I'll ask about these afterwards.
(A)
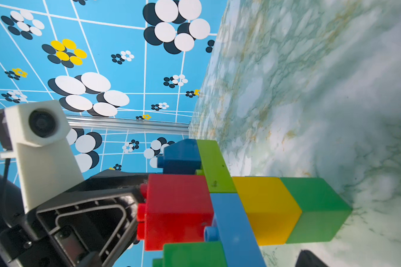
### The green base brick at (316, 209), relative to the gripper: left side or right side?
The green base brick at (316, 209)? right.

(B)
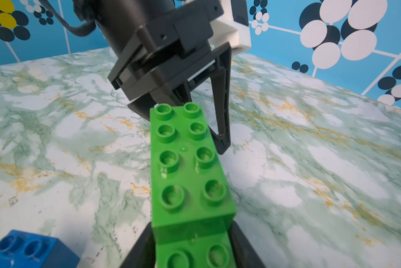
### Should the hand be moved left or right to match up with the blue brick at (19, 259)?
Left.

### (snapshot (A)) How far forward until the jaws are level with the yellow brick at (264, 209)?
About 3.0 centimeters along the axis.

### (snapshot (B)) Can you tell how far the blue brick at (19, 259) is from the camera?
That's 9.7 centimeters.

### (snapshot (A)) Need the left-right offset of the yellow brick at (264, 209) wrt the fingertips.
4.2 centimeters to the right, approximately.

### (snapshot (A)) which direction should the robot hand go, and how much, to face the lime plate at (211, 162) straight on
I'd say 1.2 centimeters to the right and 1.3 centimeters up.

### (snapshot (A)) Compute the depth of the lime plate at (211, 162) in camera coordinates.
Its depth is about 14.8 centimeters.

